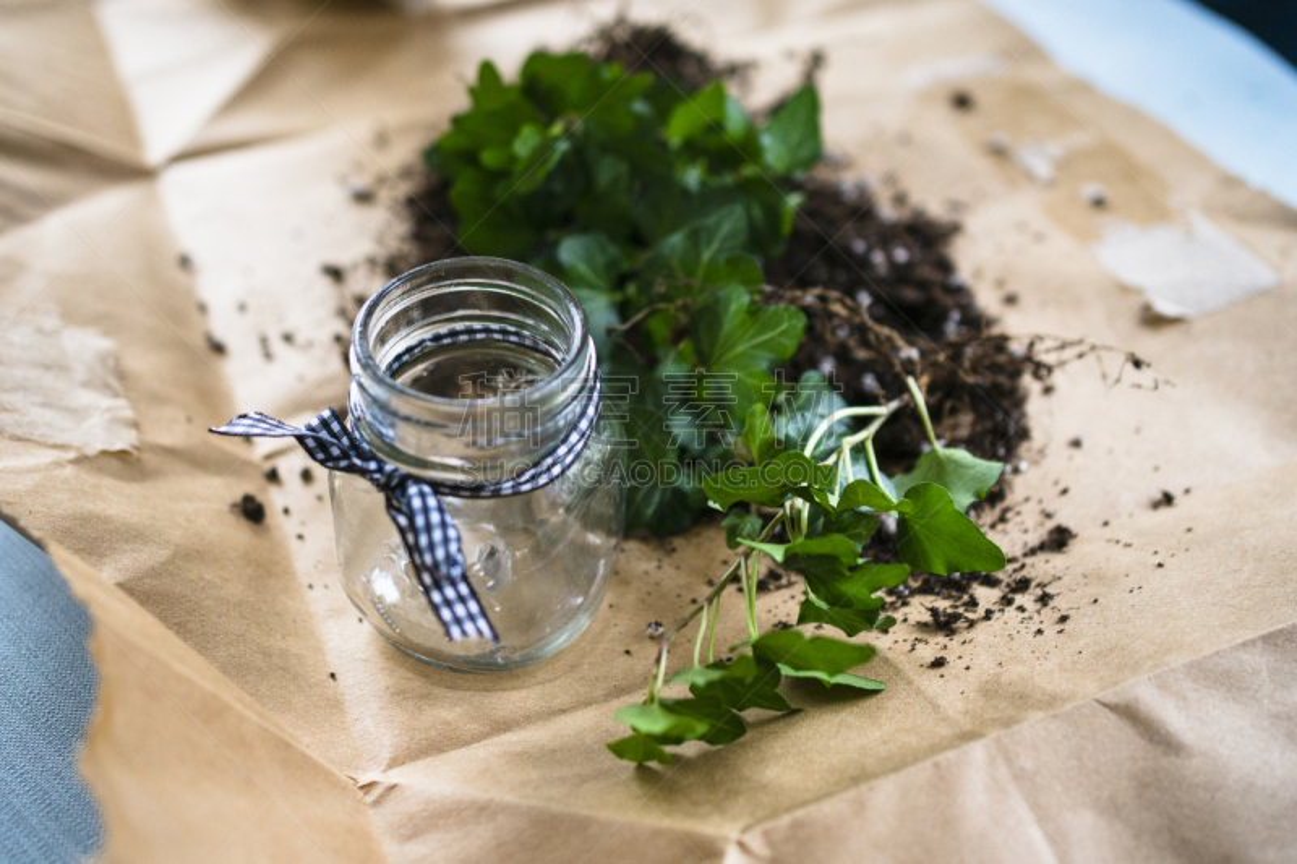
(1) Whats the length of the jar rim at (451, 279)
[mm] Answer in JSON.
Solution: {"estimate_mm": 66}
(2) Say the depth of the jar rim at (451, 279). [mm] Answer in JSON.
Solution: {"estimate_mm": 363}
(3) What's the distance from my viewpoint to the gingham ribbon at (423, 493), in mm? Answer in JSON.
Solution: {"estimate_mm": 327}
